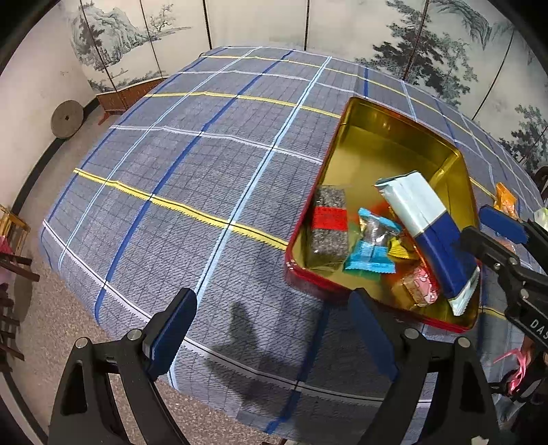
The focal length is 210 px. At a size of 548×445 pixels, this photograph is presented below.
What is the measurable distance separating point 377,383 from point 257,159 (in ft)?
0.837

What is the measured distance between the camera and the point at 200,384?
129 millimetres

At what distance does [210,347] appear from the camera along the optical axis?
0.143m

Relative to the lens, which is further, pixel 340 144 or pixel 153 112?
pixel 153 112

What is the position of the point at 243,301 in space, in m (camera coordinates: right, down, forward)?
(-0.024, 0.055, 0.161)

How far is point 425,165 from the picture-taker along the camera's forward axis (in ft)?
0.754

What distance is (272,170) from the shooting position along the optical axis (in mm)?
218

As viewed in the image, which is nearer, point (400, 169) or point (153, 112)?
point (400, 169)

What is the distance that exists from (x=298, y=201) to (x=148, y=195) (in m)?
0.165

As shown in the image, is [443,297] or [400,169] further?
[400,169]

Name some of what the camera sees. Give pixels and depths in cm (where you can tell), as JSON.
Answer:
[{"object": "pink sweet", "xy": [421, 285], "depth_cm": 14.2}, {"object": "long white-and-blue packet", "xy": [427, 223], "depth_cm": 13.0}, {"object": "light-blue wrapper", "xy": [371, 246], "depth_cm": 15.6}, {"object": "red label", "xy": [326, 227], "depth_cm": 14.8}, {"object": "gold-lined red tin", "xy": [404, 118], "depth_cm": 20.1}, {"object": "orange packet", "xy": [505, 200]}]

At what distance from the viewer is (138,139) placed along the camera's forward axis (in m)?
0.253

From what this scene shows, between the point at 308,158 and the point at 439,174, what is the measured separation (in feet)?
0.658

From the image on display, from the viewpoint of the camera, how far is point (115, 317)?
0.485 feet

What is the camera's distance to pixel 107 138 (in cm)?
26.4

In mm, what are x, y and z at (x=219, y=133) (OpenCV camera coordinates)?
(-70, -129, 246)

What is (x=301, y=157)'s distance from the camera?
227mm

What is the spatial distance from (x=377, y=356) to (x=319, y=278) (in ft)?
0.199
